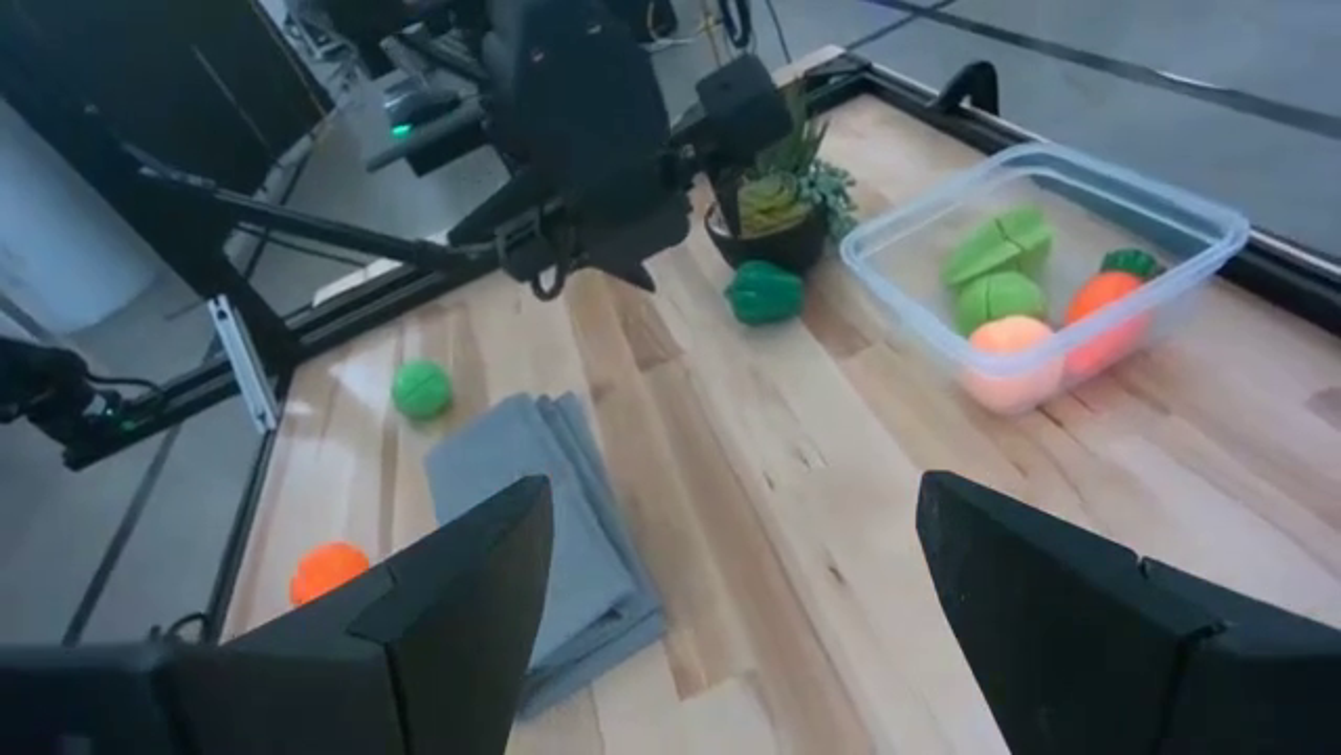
Q: Would a small pan to the right move the green ball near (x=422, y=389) closer to the edge of the picture?
A: Yes.
Q: Hit the green ball from its left side, as seen in the image: would it move toward the picture's middle?
A: Yes.
